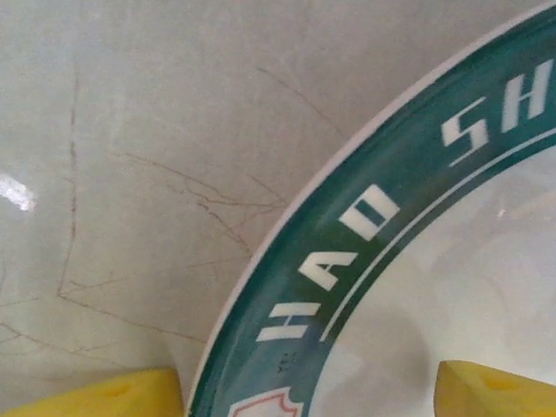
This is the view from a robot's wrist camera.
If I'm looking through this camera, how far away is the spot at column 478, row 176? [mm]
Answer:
78 mm
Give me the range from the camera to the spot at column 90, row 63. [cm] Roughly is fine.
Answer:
7 cm
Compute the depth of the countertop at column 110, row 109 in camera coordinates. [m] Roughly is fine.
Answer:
0.07 m
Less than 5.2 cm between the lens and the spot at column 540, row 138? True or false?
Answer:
False
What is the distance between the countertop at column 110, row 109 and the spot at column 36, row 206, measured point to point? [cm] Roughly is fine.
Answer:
2 cm
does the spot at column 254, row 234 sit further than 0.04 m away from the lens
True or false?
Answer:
True
